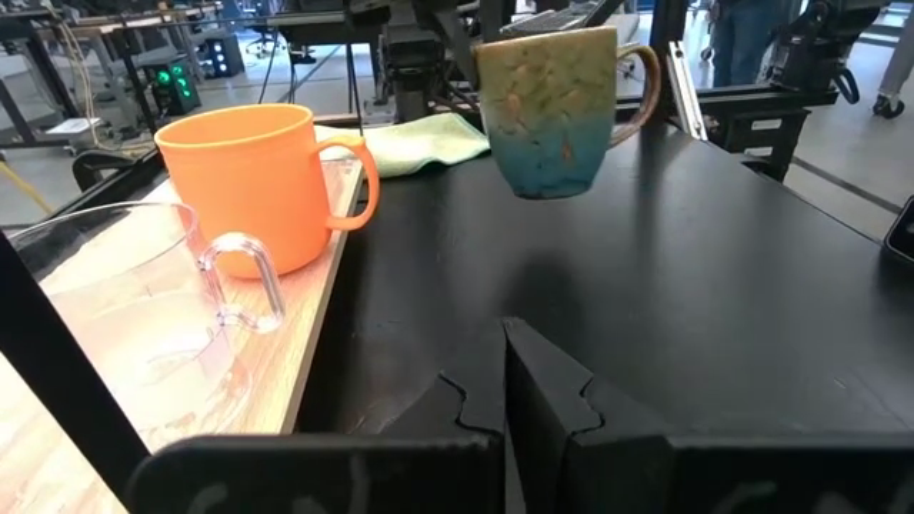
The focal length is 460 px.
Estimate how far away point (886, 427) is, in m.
0.220
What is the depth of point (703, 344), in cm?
27.6
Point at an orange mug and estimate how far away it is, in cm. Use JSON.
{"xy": [239, 150], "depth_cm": 23.5}
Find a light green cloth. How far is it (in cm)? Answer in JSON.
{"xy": [433, 140], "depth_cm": 57.3}
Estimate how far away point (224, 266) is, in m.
0.280
